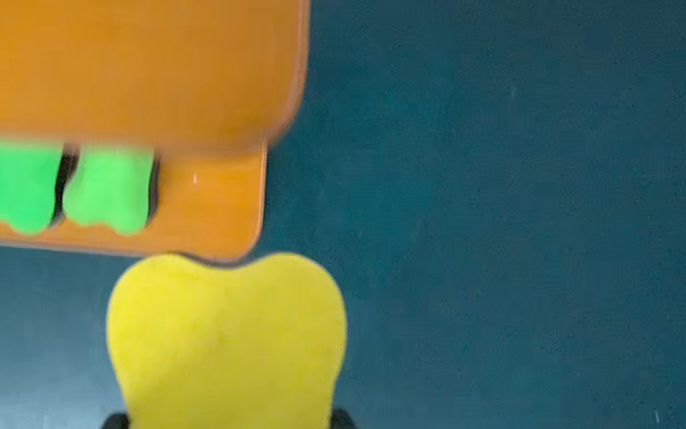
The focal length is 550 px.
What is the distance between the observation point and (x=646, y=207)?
0.998 feet

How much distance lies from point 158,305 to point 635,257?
272mm

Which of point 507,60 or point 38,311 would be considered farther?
point 507,60

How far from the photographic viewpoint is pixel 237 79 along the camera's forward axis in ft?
0.384

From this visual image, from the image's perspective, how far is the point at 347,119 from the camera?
27.0 centimetres

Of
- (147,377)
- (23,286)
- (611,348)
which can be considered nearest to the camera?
(147,377)

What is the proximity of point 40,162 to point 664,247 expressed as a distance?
28.7 cm

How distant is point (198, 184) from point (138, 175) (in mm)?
35

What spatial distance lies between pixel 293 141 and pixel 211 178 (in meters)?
0.043

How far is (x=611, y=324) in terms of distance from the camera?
0.302m

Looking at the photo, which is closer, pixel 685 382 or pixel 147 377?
pixel 147 377

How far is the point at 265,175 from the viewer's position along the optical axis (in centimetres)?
25.8

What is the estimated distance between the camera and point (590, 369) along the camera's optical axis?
300 millimetres

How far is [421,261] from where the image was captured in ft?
0.922

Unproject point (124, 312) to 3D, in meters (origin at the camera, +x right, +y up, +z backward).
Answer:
(-0.033, -0.014, -0.081)

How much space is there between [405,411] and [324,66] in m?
0.154

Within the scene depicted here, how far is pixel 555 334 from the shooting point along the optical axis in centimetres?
29.6

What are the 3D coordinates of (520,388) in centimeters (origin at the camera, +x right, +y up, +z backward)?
(7.5, -7.2, -29.3)

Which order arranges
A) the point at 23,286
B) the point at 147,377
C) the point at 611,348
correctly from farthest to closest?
the point at 611,348 > the point at 23,286 > the point at 147,377

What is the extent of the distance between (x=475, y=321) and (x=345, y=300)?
0.061 metres

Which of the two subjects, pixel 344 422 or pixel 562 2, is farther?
pixel 562 2

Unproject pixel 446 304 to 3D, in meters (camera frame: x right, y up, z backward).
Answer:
(0.044, -0.037, -0.284)

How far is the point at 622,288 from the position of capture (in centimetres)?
30.3
